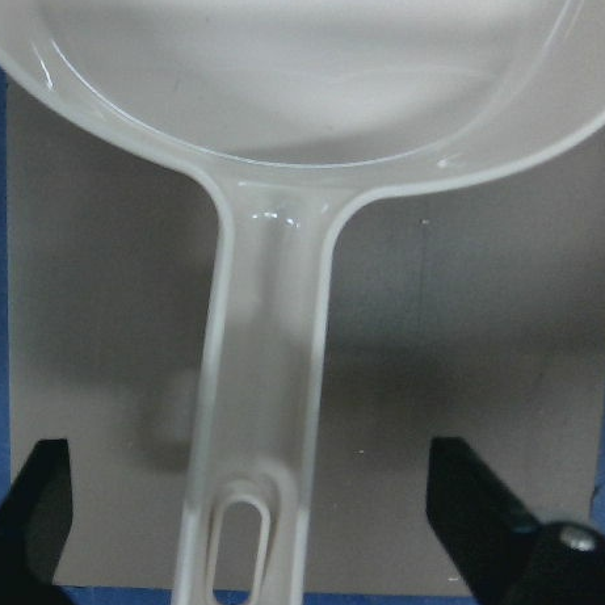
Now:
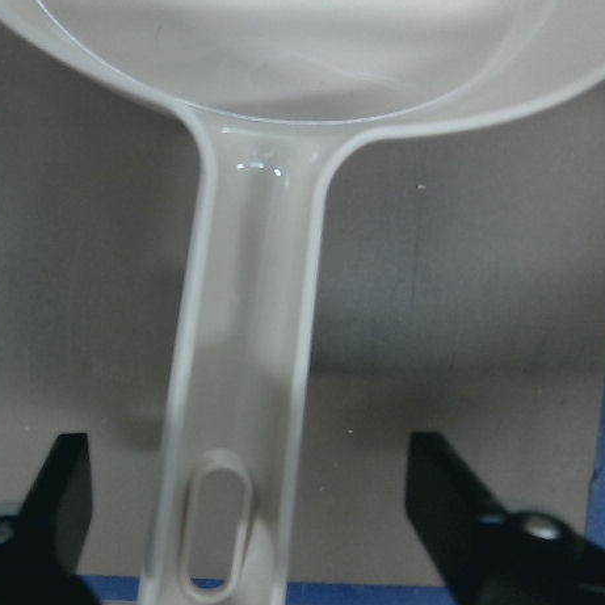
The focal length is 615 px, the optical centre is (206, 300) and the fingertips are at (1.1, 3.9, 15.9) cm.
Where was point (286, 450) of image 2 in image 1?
[301, 466]
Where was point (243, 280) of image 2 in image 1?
[258, 319]
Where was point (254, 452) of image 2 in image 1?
[271, 473]
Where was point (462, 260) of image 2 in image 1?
[466, 290]
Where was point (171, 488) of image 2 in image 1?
[197, 511]
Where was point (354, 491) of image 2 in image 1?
[366, 507]
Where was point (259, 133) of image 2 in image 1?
[272, 185]
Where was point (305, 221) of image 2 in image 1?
[315, 268]
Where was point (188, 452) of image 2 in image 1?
[212, 475]
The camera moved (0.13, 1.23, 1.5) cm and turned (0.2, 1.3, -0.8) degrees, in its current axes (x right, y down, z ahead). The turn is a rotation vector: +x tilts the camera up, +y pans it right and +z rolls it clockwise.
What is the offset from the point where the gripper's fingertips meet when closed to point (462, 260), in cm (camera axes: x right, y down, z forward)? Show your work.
In image 1: (466, 290)
Lens distortion: small
With the camera's turn undone = (466, 290) rotated by (-0.2, -1.3, 0.8) degrees = (450, 296)
Shift in y = 296 - 260 = 36 px
Pixels from centre = 296 - 300 = -4 px
Depth = (focal length * move down - pixels from centre * move ahead) / shift = (615 * 1.23 - (-4) * 1.5) / 36 = (756.45 - (-6)) / 36 = 762.45 / 36 = 21.2 cm
Right of the camera = (x - centre x) * depth / focal length = (462 - 206) * 21.2 / 615 = 8.8 cm
Down from the camera = (y - centre y) * depth / focal length = (260 - 300) * 21.2 / 615 = -1.4 cm
Offset = (right, down, depth) - fingertips = (8.8, -1.4, 21.2) - (1.1, 3.9, 15.9) = (7.7, -5.3, 5.3) cm
Between the fingers? no
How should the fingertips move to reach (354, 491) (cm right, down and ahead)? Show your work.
In image 1: (366, 507)
Lens distortion: small
With the camera's turn undone = (366, 507) rotated by (-0.2, -1.3, 0.8) degrees = (348, 510)
Shift in y = 510 - 491 = 19 px
Pixels from centre = 510 - 300 = 210 px
Depth = (focal length * move down - pixels from centre * move ahead) / shift = (615 * 1.23 - 210 * 1.5) / 19 = (756.45 - 315) / 19 = 441.45 / 19 = 23.2 cm
Right of the camera = (x - centre x) * depth / focal length = (354 - 206) * 23.2 / 615 = 5.6 cm
Down from the camera = (y - centre y) * depth / focal length = (491 - 300) * 23.2 / 615 = 7.2 cm
Offset = (right, down, depth) - fingertips = (5.6, 7.2, 23.2) - (1.1, 3.9, 15.9) = (4.5, 3.3, 7.3) cm
Between the fingers? no
